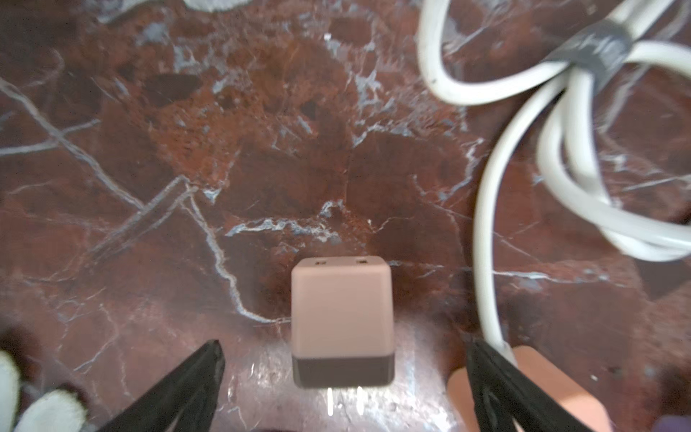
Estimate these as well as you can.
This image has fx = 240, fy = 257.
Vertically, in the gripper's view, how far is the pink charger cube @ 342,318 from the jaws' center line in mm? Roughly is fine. Up 12 millimeters
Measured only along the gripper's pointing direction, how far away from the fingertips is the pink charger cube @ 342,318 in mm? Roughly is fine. About 5 millimeters
